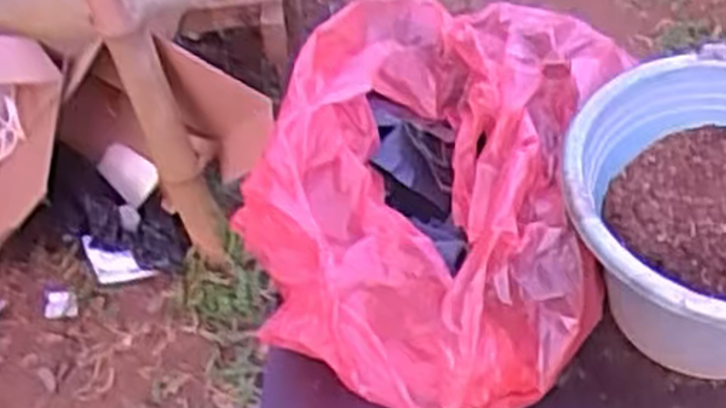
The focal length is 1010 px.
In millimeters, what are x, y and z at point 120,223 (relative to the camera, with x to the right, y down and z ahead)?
(-397, 31, 1704)

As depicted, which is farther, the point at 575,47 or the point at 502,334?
the point at 575,47

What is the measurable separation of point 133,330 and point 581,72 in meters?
1.090

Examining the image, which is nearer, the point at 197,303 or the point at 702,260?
the point at 702,260

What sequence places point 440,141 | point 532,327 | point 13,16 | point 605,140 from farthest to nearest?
point 13,16 → point 440,141 → point 605,140 → point 532,327

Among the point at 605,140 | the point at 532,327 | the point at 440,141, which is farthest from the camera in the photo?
the point at 440,141

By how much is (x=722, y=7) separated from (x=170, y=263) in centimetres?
135.3

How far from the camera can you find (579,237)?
27.73 inches

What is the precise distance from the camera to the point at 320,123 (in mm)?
822

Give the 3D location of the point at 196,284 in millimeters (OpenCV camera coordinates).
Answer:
(-277, 134, 1720)

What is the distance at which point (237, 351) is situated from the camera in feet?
5.430

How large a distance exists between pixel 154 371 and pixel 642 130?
41.69 inches

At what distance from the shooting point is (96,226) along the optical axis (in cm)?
170.3

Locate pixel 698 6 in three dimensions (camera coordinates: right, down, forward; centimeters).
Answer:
(75.9, -44.8, 224.5)

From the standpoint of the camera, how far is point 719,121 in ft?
2.650

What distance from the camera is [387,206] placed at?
82.4 cm

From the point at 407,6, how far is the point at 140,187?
0.928 metres

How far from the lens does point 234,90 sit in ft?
4.730

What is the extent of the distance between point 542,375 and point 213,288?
1068mm

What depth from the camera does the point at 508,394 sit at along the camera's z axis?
2.382ft

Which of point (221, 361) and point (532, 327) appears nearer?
point (532, 327)

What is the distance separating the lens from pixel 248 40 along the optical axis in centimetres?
187.8

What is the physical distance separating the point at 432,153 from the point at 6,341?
1060mm
